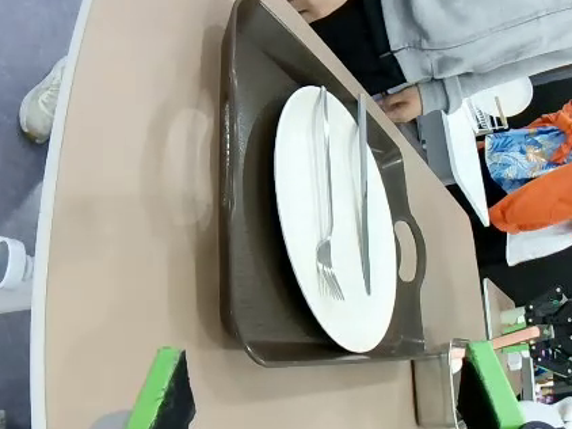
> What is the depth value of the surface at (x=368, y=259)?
Somewhere near 20.2in.
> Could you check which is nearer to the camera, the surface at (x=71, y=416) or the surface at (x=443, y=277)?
It's the surface at (x=71, y=416).
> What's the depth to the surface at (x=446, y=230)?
I'd say 38.0in.
